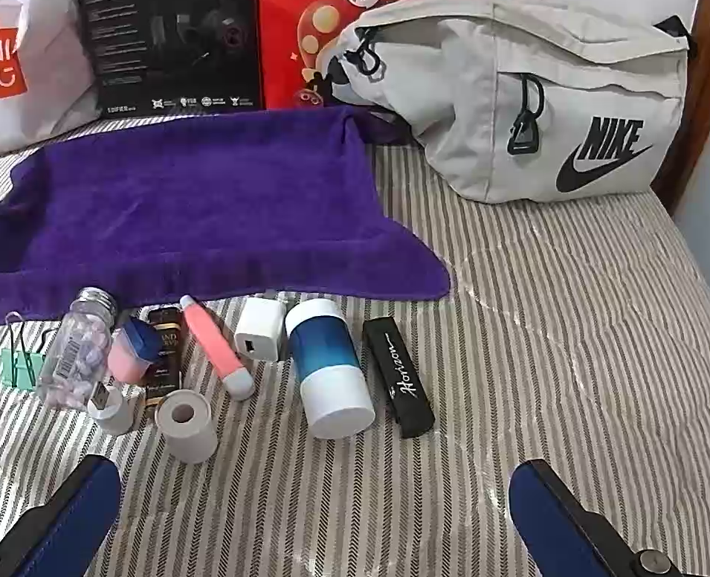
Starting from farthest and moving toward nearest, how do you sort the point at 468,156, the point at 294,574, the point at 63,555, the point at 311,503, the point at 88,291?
the point at 468,156
the point at 88,291
the point at 311,503
the point at 294,574
the point at 63,555

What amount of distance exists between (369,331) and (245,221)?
0.146 meters

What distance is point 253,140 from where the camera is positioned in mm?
429

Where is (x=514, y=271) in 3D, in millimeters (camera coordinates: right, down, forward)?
(125, -15, 344)

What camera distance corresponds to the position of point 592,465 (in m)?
0.234

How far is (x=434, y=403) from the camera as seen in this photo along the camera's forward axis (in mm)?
262

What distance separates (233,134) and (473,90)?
233mm

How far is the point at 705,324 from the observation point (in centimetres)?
32.3

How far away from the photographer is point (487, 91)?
0.324 meters

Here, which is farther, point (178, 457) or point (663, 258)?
point (663, 258)

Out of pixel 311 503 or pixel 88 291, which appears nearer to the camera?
pixel 311 503

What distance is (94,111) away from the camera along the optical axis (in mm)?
483

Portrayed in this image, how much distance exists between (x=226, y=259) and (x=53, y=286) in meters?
0.129

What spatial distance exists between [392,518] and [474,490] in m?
0.048

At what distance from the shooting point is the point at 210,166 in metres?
0.412

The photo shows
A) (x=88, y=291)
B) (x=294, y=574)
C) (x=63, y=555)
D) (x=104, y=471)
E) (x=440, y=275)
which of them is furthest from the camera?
(x=440, y=275)

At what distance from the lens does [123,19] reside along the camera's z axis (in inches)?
15.74

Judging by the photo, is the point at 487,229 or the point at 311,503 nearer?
the point at 311,503

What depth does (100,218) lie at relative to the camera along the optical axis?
357 mm

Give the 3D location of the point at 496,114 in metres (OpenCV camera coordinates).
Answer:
(0.113, -0.139, 0.334)

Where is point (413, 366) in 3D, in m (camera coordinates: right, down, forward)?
(0.035, 0.046, 0.268)

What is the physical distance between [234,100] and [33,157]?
0.235m

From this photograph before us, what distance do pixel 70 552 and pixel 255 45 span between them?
0.488m
